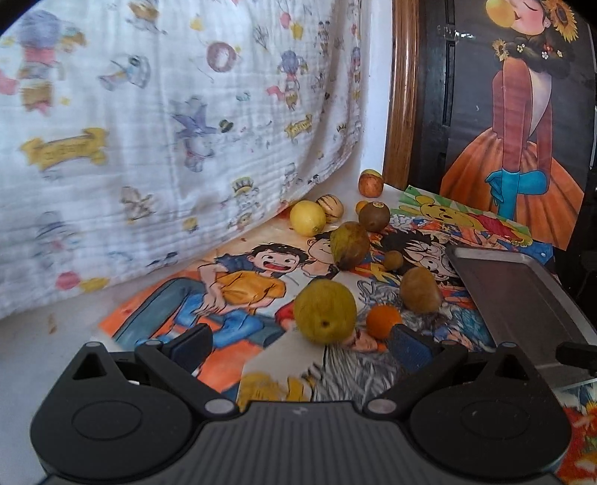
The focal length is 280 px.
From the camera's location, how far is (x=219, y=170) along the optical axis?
267mm

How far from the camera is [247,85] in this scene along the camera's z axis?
25.4cm

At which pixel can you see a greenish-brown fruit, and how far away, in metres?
[350,244], 0.332 metres

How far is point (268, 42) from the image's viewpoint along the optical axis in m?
0.250

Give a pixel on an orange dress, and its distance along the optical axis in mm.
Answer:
(518, 123), 625 mm

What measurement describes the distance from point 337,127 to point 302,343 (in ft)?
1.368

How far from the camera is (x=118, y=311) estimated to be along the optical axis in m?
0.226

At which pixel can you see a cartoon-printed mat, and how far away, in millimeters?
[238, 283], 302 millimeters

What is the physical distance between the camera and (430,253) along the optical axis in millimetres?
405

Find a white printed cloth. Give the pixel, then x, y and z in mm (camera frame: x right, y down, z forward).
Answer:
(168, 130), at (-115, -111, 202)

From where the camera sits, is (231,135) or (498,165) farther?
(498,165)

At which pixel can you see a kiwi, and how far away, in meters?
[374, 215], 0.446 meters

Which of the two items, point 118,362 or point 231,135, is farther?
point 231,135

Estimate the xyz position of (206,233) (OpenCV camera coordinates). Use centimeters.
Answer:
(-9.9, -2.6, 27.9)

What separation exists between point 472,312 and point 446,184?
73.3 cm

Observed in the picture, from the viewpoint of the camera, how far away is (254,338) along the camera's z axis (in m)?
0.229

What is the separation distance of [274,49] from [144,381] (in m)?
0.350

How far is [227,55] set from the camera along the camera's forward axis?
0.706 ft

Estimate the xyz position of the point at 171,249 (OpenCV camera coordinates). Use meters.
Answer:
(-0.126, -0.009, 0.250)

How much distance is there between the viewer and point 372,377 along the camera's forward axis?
195 mm

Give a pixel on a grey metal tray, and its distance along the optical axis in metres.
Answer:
[522, 294], 0.304 metres

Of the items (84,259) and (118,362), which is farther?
(84,259)

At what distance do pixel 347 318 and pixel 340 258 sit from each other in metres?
0.130
